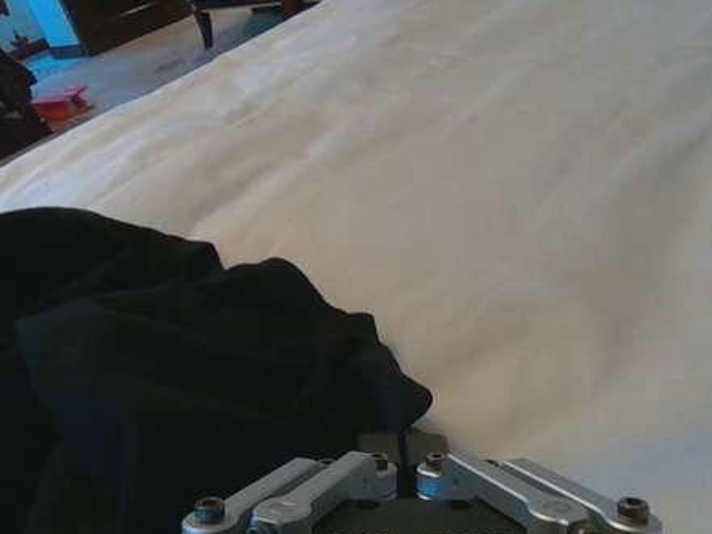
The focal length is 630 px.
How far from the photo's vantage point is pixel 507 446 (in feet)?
0.77

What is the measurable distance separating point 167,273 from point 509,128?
0.25 m

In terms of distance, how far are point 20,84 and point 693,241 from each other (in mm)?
3592

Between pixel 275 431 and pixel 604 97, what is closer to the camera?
pixel 275 431

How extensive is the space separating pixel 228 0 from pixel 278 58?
3.09 m

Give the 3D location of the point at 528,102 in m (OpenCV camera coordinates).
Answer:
(0.127, -0.120, 0.467)

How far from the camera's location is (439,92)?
526mm

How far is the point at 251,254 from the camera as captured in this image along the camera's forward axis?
38.6 centimetres

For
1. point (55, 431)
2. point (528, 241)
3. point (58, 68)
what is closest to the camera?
point (55, 431)

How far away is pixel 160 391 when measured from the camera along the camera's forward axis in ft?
0.71

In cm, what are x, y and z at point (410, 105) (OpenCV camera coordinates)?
(4.5, -13.1, 52.1)

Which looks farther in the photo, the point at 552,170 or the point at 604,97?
the point at 604,97

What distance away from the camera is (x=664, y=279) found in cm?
28.4

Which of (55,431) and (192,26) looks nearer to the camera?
(55,431)

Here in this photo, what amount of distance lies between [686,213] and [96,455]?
0.29 m

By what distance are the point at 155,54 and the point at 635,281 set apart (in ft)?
14.01

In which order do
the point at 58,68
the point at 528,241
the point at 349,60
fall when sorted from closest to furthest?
the point at 528,241
the point at 349,60
the point at 58,68

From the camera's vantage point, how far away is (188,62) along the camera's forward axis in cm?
366.3

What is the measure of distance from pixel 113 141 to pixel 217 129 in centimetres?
14.0

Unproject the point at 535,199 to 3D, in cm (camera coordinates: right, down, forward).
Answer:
(10.2, -3.8, 36.1)

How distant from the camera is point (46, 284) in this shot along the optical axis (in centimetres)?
32.9

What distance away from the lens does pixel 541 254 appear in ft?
1.05

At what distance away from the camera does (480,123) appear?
45.8cm
